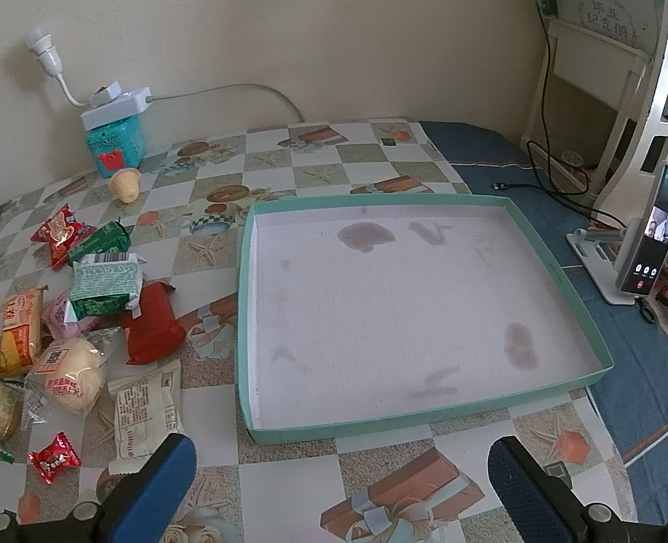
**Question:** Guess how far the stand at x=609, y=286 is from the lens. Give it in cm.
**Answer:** About 32.3 cm from the camera.

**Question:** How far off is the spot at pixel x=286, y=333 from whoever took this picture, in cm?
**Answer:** I'd say 27.1 cm.

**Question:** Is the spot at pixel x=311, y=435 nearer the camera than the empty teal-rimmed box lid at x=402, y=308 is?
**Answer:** yep

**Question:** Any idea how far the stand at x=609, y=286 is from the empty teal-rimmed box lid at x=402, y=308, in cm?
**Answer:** My estimate is 27.0 cm.

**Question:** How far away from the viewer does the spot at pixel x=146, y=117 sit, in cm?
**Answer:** Somewhere near 49.9 cm.

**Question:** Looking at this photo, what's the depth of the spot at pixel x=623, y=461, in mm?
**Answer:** Roughly 185 mm.

